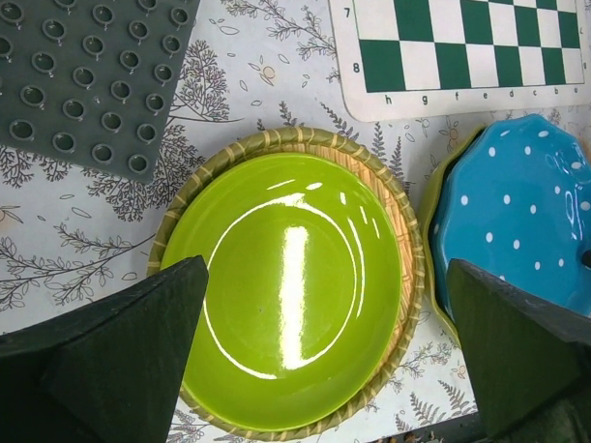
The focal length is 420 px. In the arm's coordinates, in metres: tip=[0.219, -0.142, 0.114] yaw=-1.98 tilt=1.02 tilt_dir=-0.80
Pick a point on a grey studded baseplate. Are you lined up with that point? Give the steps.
Grey studded baseplate: at (51, 53)
Going straight down, the gripper lands at: (238, 254)
Gap right in the picture ≈ -0.087 m
Gap up in the picture ≈ 0.092 m
Picture right, in the arm's axes = (cos(yaw), sin(yaw)) = (cos(-1.98), sin(-1.98)) = (-0.398, -0.917)
Picture up, in the arm's axes = (-sin(yaw), cos(yaw)) = (0.917, -0.398)
Move = gap right * picture right + gap up * picture up = -0.087 * (-0.398, -0.917) + 0.092 * (0.917, -0.398) = (0.119, 0.043) m
New position = tip + move = (0.219, -0.142) + (0.119, 0.043) = (0.338, -0.099) m
Length of the move = sqrt(0.119^2 + 0.043^2) = 0.127 m
Lined up (within 0.02 m)? 0.127 >= 0.02, so no
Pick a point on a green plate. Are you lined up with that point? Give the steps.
Green plate: at (285, 225)
Going straight down, the gripper lands at: (238, 254)
Gap right in the picture ≈ 0.028 m
Gap up in the picture ≈ 0.015 m
Picture right, in the arm's axes = (cos(yaw), sin(yaw)) = (cos(-1.98), sin(-1.98)) = (-0.398, -0.917)
Picture up, in the arm's axes = (-sin(yaw), cos(yaw)) = (0.917, -0.398)
Move = gap right * picture right + gap up * picture up = 0.028 * (-0.398, -0.917) + 0.015 * (0.917, -0.398) = (0.003, -0.032) m
New position = tip + move = (0.219, -0.142) + (0.003, -0.032) = (0.222, -0.174) m
Length of the move = sqrt(0.003^2 + (-0.032)^2) = 0.032 m
Lined up (within 0.02 m)? 0.032 >= 0.02, so no
